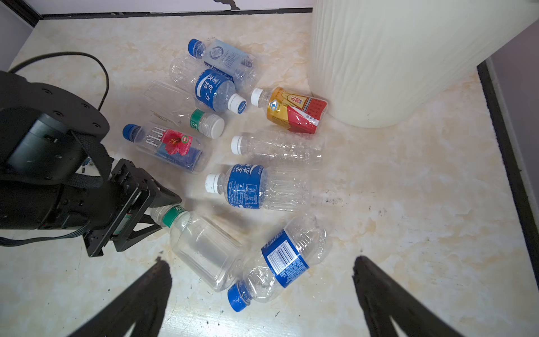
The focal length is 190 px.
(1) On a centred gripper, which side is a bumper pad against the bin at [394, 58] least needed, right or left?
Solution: Left.
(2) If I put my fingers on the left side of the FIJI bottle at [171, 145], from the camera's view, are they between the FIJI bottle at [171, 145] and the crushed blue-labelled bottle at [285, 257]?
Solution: No.
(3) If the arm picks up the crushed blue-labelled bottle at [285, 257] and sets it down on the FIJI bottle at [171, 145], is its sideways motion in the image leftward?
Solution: Yes.
